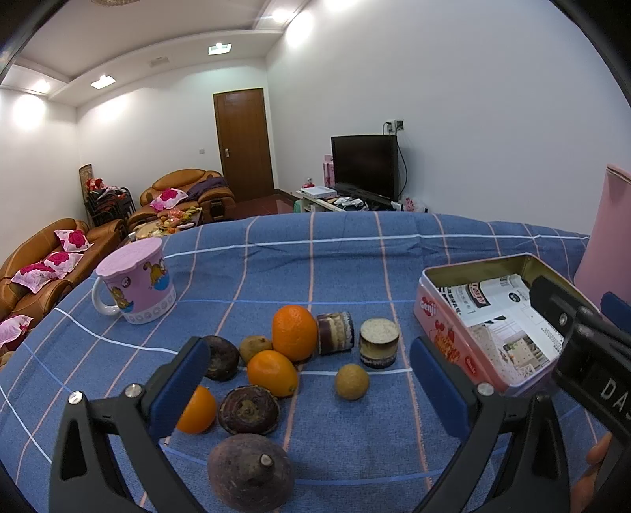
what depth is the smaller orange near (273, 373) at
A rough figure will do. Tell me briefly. Depth: 16 cm.
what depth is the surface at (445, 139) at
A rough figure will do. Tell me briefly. Depth: 107 cm.
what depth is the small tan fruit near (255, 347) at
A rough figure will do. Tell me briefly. Depth: 19 cm.
